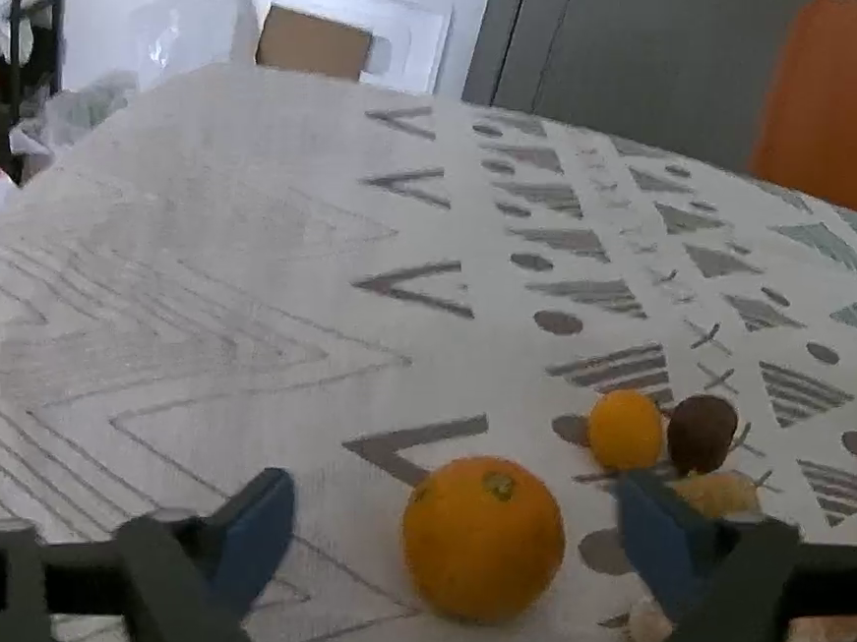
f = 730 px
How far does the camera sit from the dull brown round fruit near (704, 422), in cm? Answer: 22.2
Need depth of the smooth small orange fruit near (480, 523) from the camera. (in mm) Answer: 156
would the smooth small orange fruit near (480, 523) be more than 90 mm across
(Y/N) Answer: N
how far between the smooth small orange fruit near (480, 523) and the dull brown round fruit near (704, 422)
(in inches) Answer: 3.9
